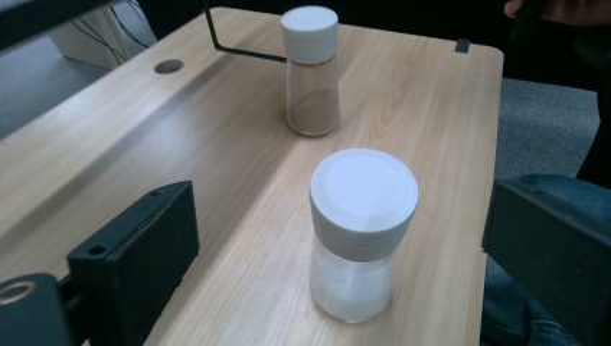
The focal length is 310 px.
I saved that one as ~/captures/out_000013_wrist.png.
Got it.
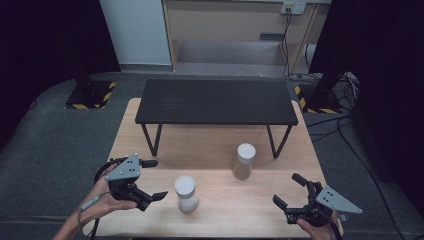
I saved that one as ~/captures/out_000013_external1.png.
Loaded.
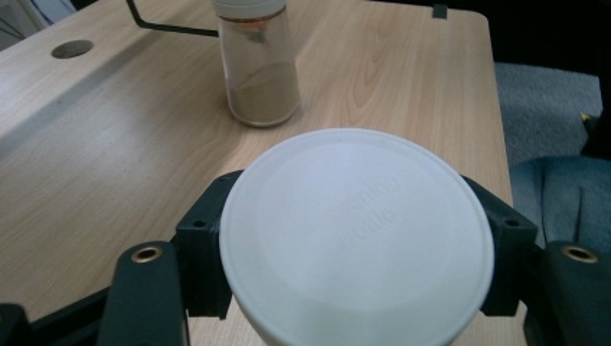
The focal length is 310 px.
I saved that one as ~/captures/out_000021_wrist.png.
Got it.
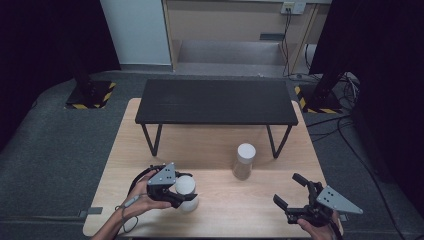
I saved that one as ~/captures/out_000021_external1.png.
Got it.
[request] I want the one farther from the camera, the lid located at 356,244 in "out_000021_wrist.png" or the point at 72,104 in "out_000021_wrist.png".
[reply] point at 72,104 in "out_000021_wrist.png"
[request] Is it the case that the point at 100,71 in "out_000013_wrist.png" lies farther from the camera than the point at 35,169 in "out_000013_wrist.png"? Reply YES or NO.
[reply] YES.
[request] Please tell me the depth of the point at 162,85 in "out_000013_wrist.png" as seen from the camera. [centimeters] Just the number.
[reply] 54.6
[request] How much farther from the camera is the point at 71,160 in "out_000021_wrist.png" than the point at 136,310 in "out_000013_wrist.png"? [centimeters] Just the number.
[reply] 24.1
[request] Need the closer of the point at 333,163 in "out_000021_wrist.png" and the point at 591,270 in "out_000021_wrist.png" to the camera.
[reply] point at 591,270 in "out_000021_wrist.png"
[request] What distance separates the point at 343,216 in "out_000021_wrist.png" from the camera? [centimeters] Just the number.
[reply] 7.6
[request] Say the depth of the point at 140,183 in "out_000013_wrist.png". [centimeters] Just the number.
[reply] 39.2
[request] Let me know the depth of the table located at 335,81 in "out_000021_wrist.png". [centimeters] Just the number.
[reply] 39.0
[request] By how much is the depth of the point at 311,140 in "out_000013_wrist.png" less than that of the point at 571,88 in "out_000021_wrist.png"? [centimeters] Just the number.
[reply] 99.2
